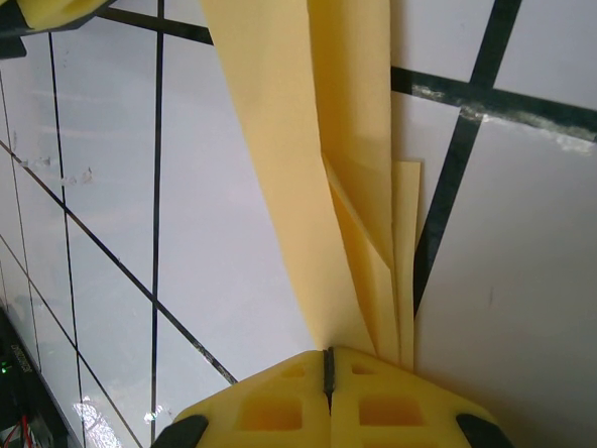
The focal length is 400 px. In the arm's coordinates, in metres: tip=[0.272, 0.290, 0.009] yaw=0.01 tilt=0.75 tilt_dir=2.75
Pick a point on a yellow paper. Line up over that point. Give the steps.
Yellow paper: pixel (258, 19)
Spot straight below the gripper: (339, 367)
Offset right in the image ≈ -0.011 m
Offset up in the image ≈ 0.078 m
Image right, in the arm's axes = (cos(yaw), sin(yaw)) = (cos(0.01), sin(0.01)) = (1.000, 0.010)
Image up, in the arm's axes = (-sin(yaw), cos(yaw)) = (-0.010, 1.000)
Move = offset right × image right + offset up × image up = -0.011 × (1.000, 0.010) + 0.078 × (-0.010, 1.000) = (-0.012, 0.078) m
New position = tip + move = (0.272, 0.290) + (-0.012, 0.078) = (0.260, 0.368) m
Length of the move = √((-0.012)² + 0.078²) = 0.079 m
Lined up to begin with (within 0.02 m)? 0.079 ≥ 0.02, so no
